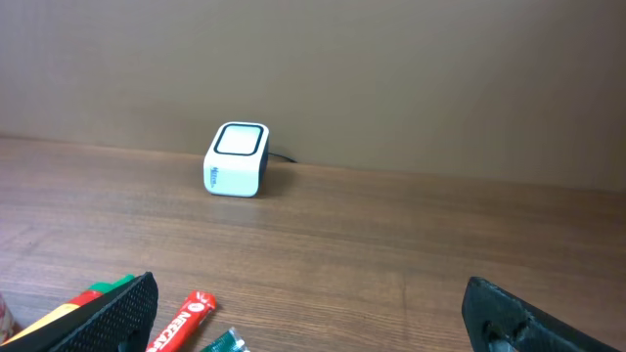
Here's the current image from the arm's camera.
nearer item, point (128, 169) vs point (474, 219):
Point (474, 219)
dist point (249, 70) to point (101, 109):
33.2 cm
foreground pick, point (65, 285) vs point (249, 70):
Point (65, 285)
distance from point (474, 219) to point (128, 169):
60.1 cm
